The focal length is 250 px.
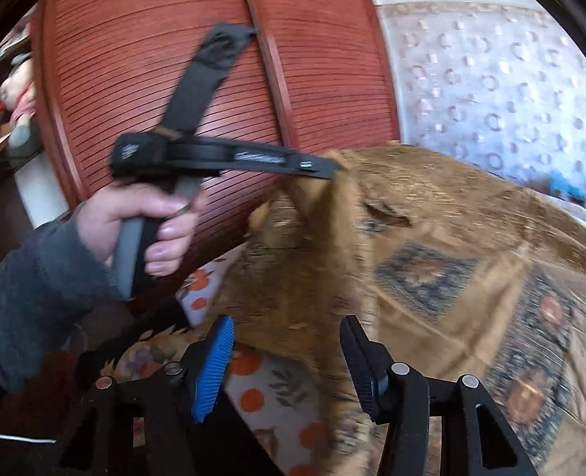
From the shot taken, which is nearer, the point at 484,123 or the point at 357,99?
the point at 357,99

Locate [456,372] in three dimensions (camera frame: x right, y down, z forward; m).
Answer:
(0.129, 0.102, 0.144)

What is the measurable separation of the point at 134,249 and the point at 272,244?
0.131m

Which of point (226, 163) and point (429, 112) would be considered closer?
point (226, 163)

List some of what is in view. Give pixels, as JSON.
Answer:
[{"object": "floral sheet", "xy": [264, 386]}]

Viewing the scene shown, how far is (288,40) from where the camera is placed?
0.693 m

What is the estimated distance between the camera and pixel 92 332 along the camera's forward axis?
68.6 cm

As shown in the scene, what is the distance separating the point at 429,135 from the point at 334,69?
116.7 centimetres

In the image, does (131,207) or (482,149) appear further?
(482,149)

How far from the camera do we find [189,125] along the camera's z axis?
162 millimetres

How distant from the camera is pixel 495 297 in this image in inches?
7.39

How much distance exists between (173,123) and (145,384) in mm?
170

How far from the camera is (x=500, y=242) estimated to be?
253 mm

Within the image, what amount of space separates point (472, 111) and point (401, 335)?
187.1 centimetres

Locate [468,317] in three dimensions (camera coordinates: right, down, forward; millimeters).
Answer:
(164, 71, 182)

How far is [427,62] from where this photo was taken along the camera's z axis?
1.279 meters

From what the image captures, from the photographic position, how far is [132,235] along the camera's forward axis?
165 mm

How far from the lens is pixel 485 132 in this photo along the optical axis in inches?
50.07
